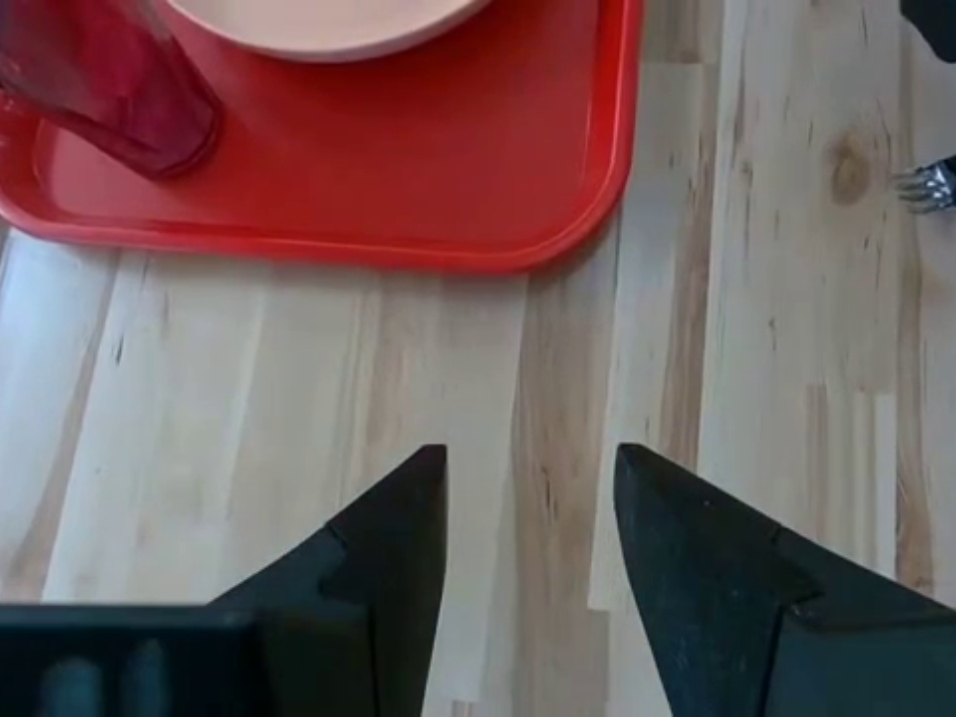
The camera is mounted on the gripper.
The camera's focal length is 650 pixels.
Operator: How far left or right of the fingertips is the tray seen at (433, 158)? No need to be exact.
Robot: 4 cm left
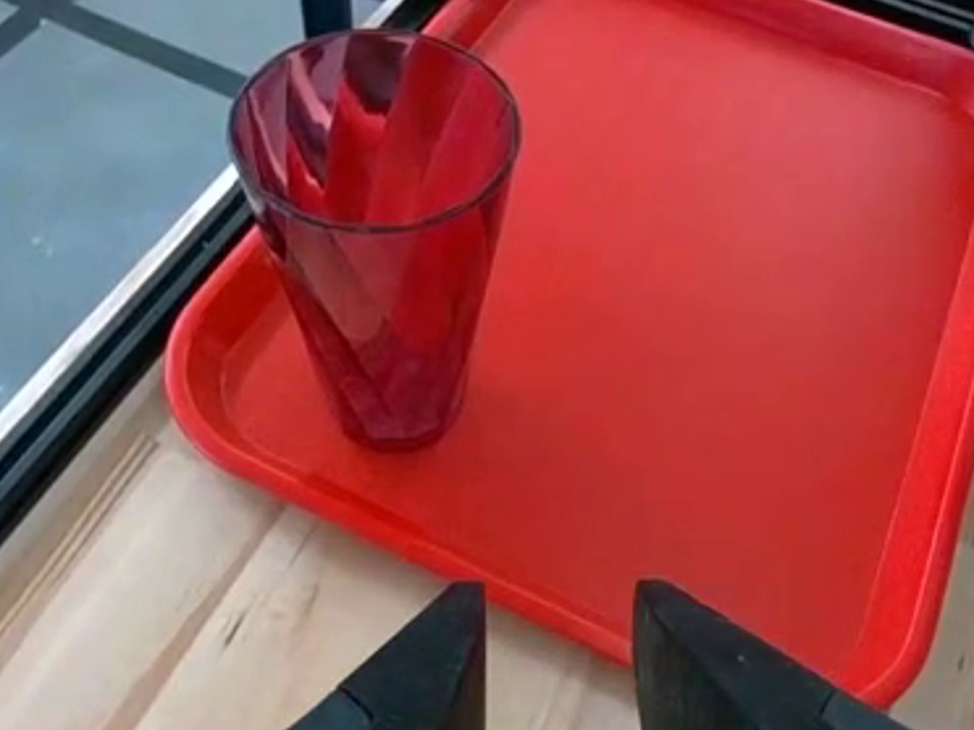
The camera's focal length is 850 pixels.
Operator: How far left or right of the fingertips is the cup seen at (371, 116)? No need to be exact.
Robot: 5 cm left
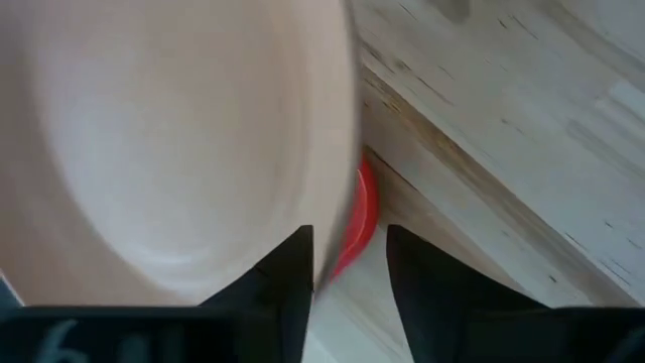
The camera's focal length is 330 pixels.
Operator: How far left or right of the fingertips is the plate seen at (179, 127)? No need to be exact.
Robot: 8 cm left
